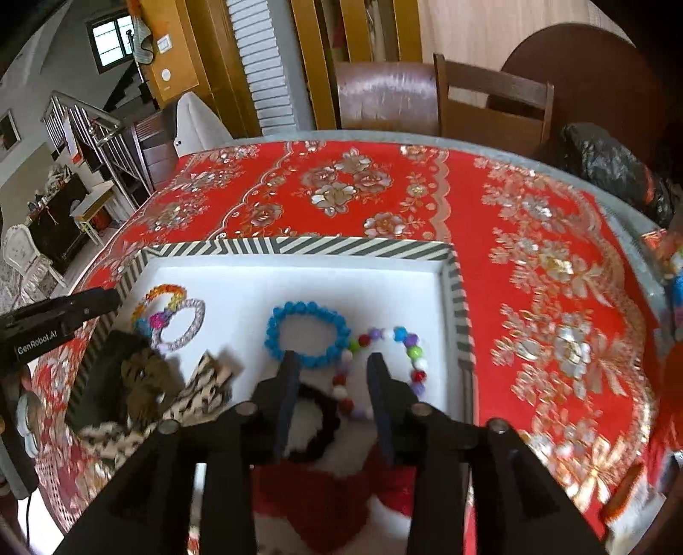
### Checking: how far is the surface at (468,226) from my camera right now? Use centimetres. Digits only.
24.8

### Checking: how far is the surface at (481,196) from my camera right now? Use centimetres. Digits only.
27.8

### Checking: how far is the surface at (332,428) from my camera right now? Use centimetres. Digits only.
14.6

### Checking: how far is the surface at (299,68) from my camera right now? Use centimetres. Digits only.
79.8

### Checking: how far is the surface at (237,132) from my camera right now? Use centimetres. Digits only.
94.9

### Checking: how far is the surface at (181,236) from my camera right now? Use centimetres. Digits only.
31.5

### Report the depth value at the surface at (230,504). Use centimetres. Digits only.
4.1

